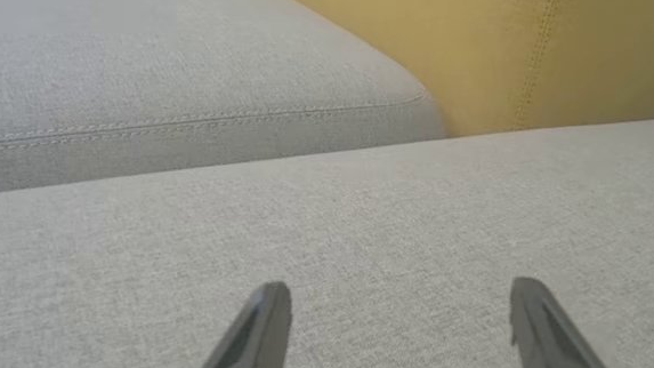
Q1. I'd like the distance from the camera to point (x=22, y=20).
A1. 0.536 m

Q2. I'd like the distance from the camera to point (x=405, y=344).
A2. 0.174 m

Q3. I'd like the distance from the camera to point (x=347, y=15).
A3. 0.806 m

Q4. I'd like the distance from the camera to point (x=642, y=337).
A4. 0.181 m

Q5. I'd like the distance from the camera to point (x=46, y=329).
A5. 0.177 m

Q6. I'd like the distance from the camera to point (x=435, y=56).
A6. 0.652 m

